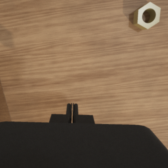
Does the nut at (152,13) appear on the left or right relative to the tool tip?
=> From what I can see, right.
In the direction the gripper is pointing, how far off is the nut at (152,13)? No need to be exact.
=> The nut at (152,13): 0.06 metres.
